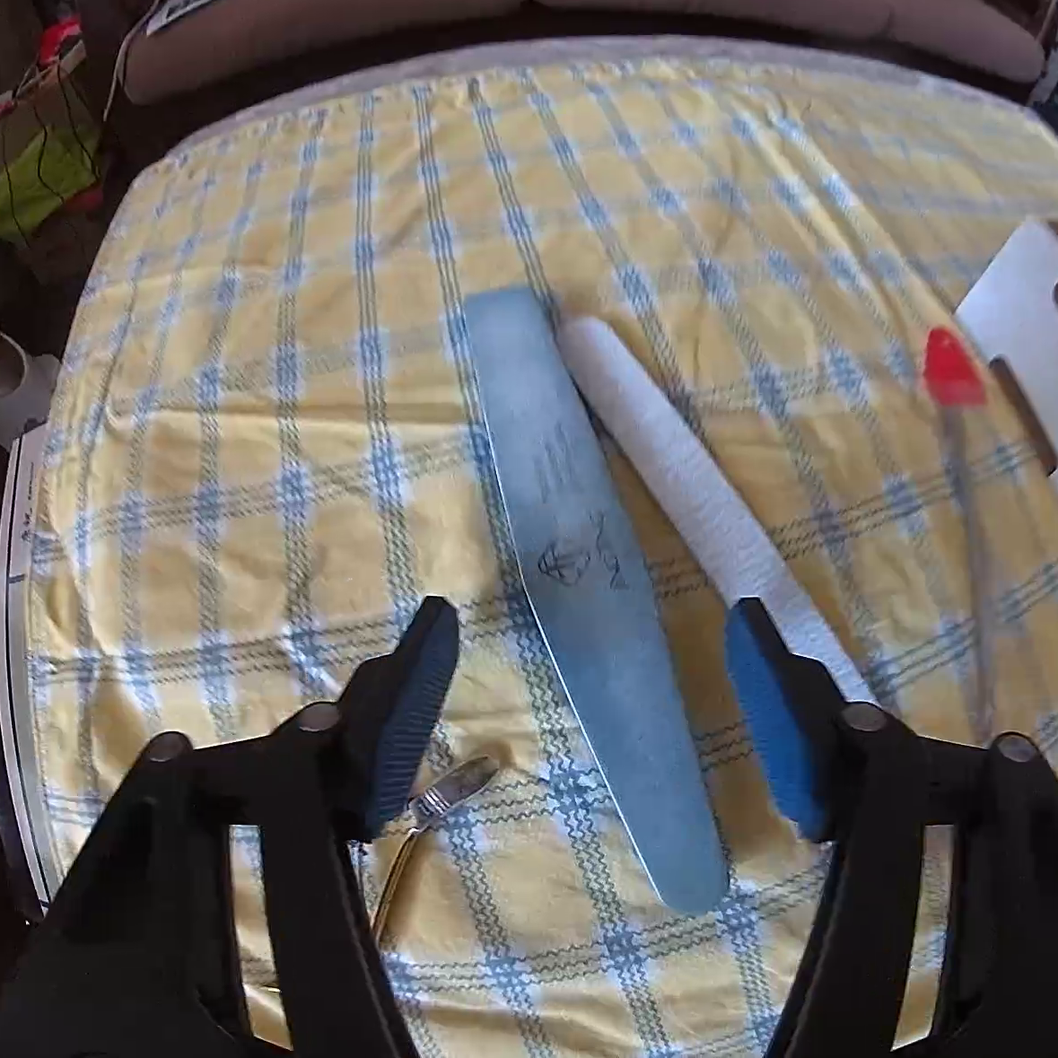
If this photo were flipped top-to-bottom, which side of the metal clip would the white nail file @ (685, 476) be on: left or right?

Right

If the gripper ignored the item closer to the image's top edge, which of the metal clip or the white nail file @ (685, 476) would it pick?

The metal clip

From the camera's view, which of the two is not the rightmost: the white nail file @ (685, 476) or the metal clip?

The metal clip

